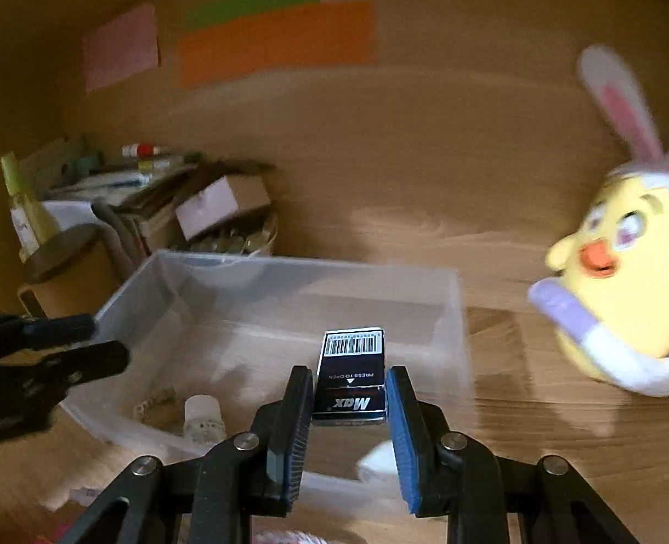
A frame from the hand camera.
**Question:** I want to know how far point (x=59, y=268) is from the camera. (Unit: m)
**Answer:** 0.212 m.

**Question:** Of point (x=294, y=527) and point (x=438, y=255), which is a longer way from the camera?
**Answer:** Point (x=438, y=255).

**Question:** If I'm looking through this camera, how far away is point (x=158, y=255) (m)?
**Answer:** 0.276 m.

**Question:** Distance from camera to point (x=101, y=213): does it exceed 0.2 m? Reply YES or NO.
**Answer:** YES.

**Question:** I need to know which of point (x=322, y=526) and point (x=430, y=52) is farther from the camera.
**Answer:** Point (x=430, y=52).

